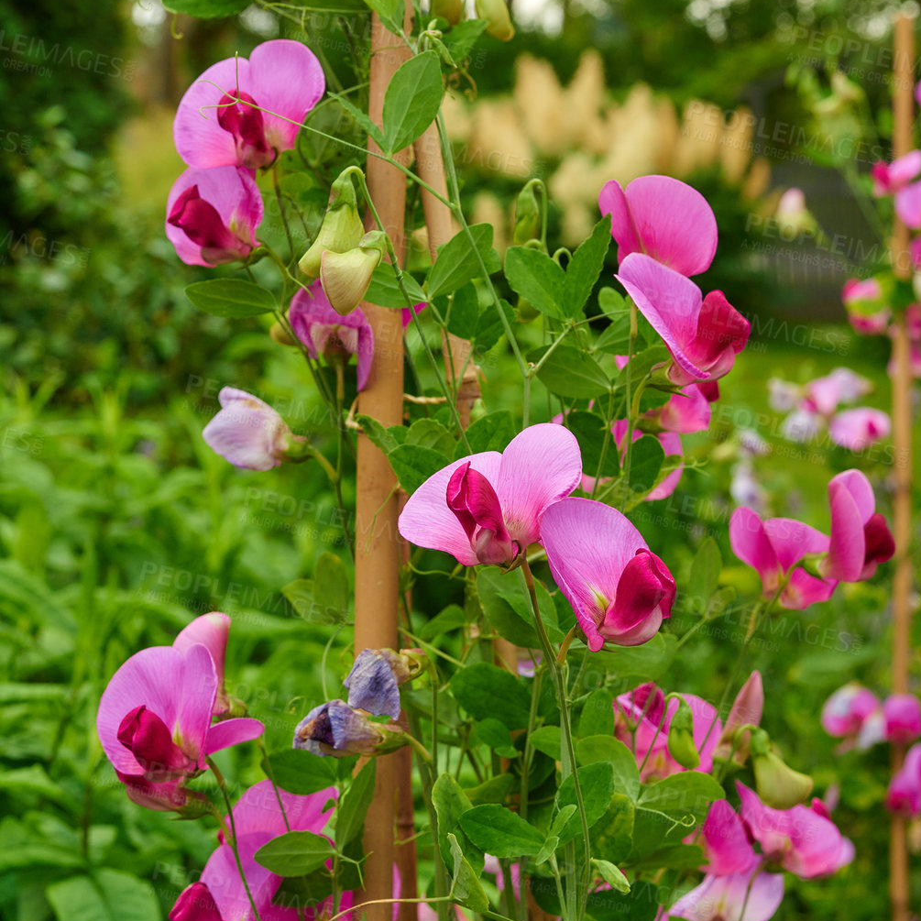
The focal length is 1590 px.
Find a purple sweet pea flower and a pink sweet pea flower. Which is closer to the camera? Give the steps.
Purple sweet pea flower: at (494, 498), depth ≈ 23.4 cm
Pink sweet pea flower: at (170, 715), depth ≈ 26.9 cm
Comparison: 23.4 < 26.9
Answer: purple sweet pea flower
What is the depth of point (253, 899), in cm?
27.9
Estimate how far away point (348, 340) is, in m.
0.29
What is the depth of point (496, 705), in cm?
27.4
